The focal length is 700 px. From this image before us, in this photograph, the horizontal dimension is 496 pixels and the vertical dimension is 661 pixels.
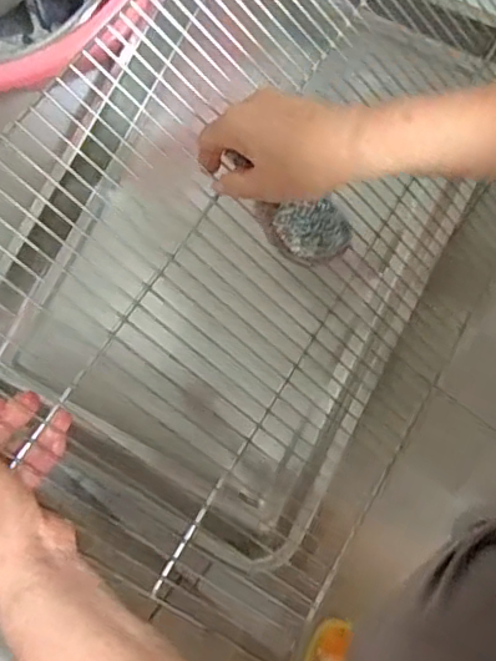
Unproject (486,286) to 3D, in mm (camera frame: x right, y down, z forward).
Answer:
(244, -46, 698)

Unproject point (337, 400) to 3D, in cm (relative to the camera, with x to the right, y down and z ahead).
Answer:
(9.2, 6.8, 71.7)

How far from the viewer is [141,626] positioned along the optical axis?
0.378m

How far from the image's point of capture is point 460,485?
2.236ft

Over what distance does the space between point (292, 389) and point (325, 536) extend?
0.150 metres

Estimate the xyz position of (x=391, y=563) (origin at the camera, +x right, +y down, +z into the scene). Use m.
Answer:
(0.140, 0.219, 0.696)

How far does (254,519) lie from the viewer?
0.692 m

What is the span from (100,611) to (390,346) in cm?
44.0

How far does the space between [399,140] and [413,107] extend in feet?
0.061

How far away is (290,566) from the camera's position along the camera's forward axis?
699 millimetres

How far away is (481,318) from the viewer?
0.701 metres

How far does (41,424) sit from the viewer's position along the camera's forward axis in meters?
0.441

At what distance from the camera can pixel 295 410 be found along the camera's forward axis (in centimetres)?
69.6

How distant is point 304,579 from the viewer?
70.2 centimetres

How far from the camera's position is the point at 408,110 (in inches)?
14.23

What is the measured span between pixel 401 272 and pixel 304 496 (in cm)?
24.8

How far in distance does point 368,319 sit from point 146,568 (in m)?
0.312
